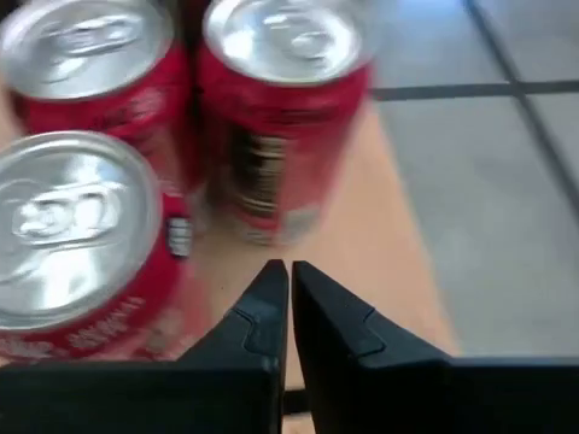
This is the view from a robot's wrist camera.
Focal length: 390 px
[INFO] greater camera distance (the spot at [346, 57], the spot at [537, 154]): the spot at [537, 154]
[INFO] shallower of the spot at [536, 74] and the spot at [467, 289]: the spot at [467, 289]
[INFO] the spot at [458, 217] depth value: 1.37 m
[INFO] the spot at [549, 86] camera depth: 1.72 m
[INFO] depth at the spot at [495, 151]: 1.52 m
